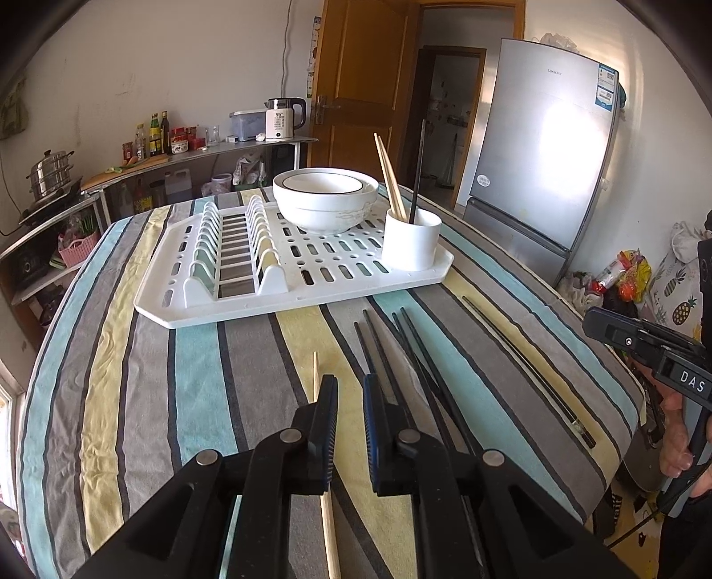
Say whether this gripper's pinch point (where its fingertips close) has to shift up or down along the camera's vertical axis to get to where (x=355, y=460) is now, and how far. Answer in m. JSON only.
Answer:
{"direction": "down", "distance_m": 0.064}

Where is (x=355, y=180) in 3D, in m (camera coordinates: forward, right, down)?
(0.391, 0.004, -0.204)

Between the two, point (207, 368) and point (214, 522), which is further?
point (207, 368)

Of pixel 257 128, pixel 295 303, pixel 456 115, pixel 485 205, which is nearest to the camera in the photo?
pixel 295 303

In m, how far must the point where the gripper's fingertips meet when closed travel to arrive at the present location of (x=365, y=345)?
0.112

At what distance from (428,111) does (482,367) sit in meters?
3.806

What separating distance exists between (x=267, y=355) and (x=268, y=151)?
1.678 meters

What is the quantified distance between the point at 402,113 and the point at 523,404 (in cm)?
204.8

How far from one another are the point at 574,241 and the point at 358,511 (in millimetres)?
1053

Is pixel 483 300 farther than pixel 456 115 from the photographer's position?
No

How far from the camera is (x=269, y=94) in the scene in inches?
49.64

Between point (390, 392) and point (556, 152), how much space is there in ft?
3.333

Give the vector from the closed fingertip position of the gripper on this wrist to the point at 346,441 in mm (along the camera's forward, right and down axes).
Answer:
(44, -4, 54)

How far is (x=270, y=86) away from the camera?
122.9 cm

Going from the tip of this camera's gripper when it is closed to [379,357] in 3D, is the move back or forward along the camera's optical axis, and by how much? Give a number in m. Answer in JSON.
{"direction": "forward", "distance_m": 0.104}

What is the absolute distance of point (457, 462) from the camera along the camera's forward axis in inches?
2.71

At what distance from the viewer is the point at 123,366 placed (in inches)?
7.27

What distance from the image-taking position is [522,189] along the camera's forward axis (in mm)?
808

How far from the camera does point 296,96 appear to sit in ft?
4.522

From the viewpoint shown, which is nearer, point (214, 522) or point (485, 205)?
point (214, 522)

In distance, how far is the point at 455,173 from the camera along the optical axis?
3335 millimetres

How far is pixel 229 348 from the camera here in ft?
0.728

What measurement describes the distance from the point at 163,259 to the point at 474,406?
15.58 inches

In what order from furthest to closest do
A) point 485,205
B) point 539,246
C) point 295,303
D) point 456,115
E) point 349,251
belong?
point 456,115 > point 485,205 > point 539,246 > point 349,251 > point 295,303

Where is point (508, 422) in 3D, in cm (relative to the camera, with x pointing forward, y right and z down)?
(19.2, 13.3, 9.4)

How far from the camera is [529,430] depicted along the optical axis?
0.185 meters

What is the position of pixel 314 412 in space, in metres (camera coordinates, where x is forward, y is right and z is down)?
(0.095, -0.014, 0.037)
